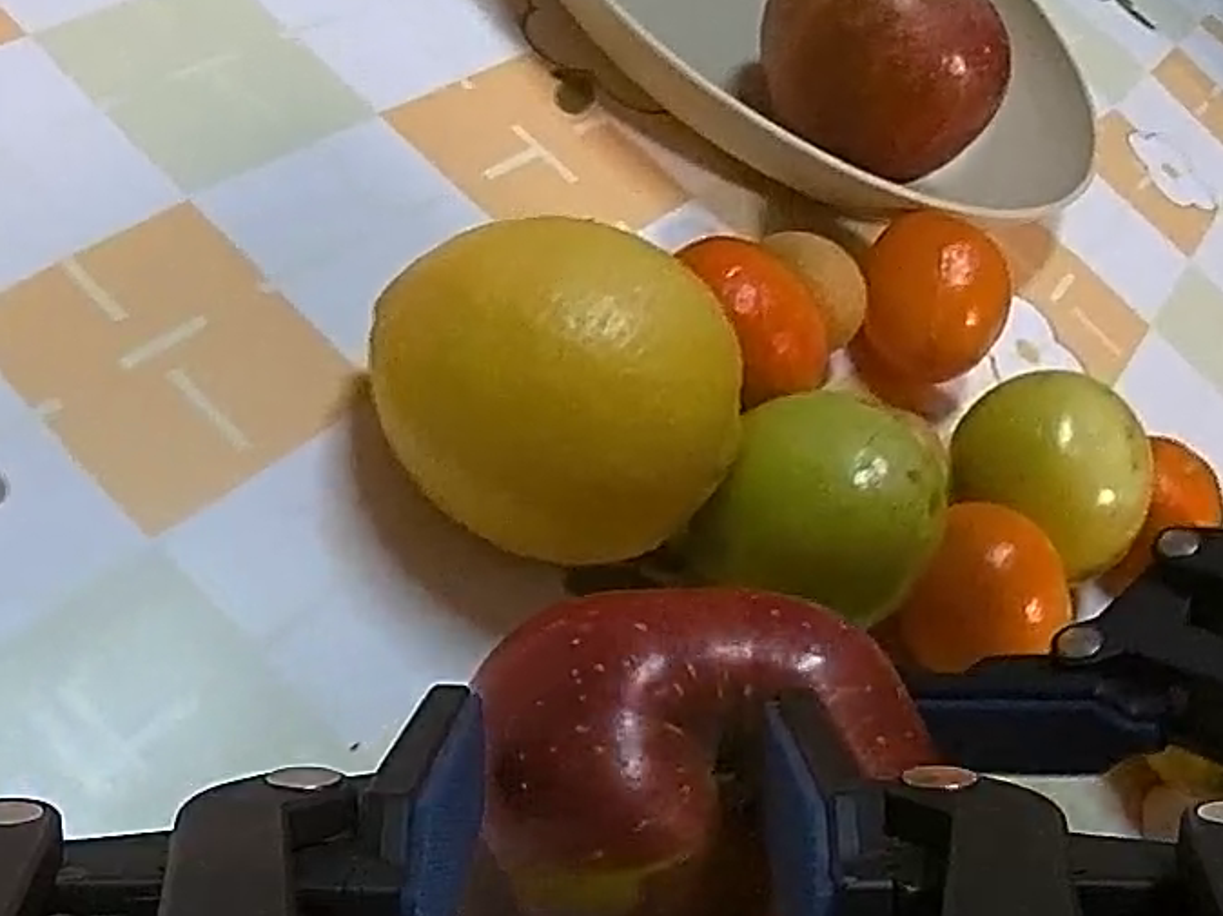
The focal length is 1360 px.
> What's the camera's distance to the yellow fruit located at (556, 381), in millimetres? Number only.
204
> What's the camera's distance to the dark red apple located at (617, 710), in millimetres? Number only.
161
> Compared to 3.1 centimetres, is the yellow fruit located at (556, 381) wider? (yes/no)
Yes
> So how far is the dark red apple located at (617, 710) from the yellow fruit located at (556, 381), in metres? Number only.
0.060
